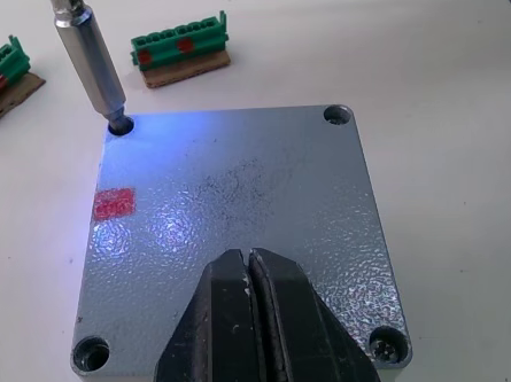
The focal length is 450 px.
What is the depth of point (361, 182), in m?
0.11
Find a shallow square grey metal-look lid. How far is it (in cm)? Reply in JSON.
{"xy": [198, 186], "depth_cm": 11.6}
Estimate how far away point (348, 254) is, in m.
0.10
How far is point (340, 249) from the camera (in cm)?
10.3
